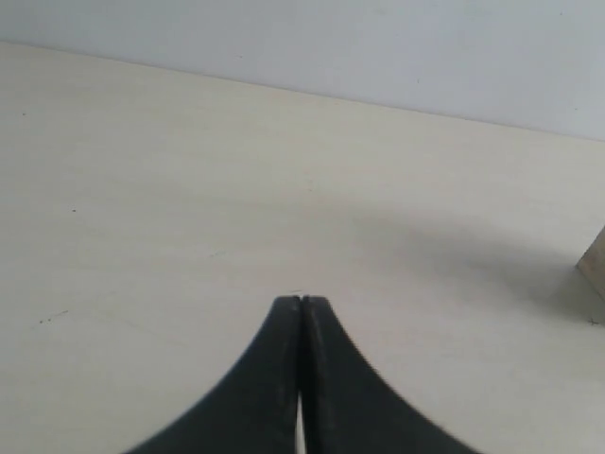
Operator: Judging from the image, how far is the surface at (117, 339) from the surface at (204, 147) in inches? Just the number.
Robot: 9.9
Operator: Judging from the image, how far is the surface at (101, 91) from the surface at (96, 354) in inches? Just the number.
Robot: 14.7
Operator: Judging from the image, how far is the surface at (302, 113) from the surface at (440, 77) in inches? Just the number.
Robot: 8.2
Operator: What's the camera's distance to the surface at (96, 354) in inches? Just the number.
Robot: 11.4
